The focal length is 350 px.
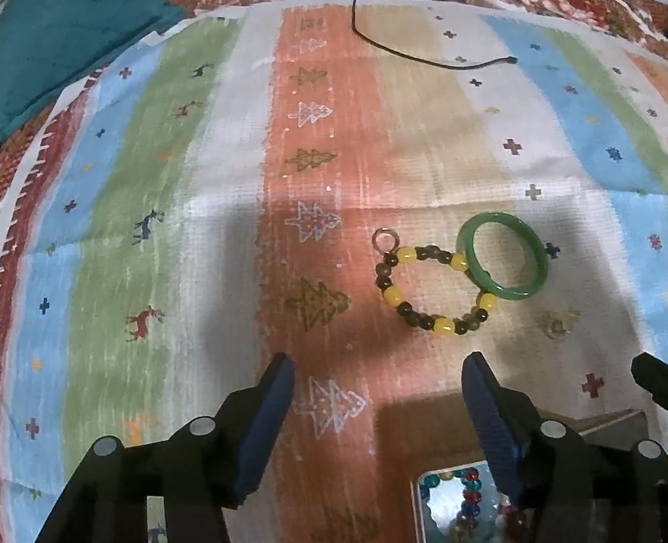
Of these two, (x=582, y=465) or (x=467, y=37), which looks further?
(x=467, y=37)

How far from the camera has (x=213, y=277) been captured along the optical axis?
248mm

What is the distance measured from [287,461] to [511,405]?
15.1 cm

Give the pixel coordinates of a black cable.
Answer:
[463, 68]

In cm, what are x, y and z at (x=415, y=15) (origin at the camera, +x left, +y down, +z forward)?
(-11.0, -38.6, 41.5)

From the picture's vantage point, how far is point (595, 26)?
0.453 metres

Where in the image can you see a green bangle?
[504,257]

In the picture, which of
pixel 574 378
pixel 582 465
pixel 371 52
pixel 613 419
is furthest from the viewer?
pixel 371 52

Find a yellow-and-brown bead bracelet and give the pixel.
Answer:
(431, 286)

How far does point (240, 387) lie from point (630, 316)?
307 millimetres

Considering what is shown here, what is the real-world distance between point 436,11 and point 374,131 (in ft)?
1.066

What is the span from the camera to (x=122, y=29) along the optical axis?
418 millimetres

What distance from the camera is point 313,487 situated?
18.0 centimetres

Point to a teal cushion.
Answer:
[69,40]

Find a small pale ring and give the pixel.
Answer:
(557, 323)

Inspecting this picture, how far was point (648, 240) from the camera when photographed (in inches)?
9.39

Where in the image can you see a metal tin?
[477, 537]

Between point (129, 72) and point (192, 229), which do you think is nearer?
point (192, 229)

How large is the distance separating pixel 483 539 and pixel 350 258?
216 mm

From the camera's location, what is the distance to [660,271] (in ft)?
0.741

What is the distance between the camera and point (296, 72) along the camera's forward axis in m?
0.352

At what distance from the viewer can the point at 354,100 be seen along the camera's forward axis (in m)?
0.327

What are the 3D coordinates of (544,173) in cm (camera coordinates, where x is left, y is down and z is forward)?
(-19.3, -9.3, 27.4)
